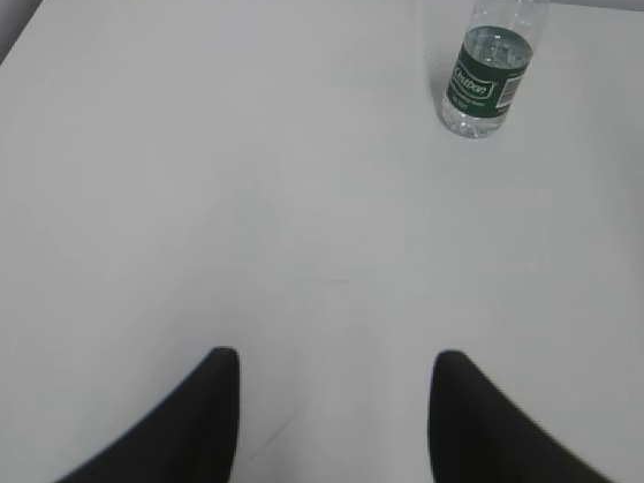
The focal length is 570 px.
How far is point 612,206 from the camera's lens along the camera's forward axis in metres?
0.457

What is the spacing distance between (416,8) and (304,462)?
1.679 feet

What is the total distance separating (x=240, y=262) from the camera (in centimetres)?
39.6

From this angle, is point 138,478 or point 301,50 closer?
point 138,478

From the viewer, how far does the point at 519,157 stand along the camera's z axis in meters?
0.487

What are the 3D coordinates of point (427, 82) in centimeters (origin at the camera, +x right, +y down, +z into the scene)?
(10.3, -15.5, 54.8)

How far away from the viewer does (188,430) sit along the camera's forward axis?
85mm

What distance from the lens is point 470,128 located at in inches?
19.25

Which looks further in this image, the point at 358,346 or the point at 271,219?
the point at 271,219

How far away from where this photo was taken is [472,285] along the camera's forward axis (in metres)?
0.399

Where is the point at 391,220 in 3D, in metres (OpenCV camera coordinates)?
(0.053, -0.016, 0.431)

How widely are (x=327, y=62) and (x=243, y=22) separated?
0.106 m

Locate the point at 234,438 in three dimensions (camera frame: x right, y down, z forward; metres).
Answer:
(-0.017, 0.038, 0.112)

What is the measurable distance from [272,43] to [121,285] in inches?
12.14

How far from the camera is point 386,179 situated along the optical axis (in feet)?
1.506

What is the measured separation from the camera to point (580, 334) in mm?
380

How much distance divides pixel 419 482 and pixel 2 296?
10.94 inches

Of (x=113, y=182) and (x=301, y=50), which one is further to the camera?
(x=301, y=50)

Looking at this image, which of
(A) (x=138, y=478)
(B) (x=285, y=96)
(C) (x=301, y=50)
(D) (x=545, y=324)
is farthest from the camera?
(C) (x=301, y=50)

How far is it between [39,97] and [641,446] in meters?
0.514

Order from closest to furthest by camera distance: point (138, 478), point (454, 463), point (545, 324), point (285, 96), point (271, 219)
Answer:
1. point (138, 478)
2. point (454, 463)
3. point (545, 324)
4. point (271, 219)
5. point (285, 96)

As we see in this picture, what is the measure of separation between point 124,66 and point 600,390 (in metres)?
0.468

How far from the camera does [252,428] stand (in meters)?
0.327
